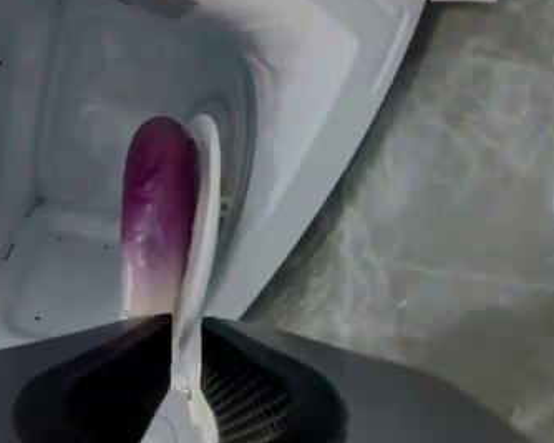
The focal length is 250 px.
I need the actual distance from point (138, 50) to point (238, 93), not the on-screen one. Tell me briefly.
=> That's roughly 16.4 cm.
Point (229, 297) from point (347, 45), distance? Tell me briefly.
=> ~14.8 cm
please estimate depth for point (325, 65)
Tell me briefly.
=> 10.1 cm, roughly.
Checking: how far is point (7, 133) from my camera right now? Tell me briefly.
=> About 14.6 cm.
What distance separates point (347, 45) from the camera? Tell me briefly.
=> Point (347, 45) sits about 9.1 cm away.
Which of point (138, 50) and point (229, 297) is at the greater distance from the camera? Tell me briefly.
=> Point (138, 50) is further.
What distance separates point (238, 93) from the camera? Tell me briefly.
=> 15.8 cm or so.
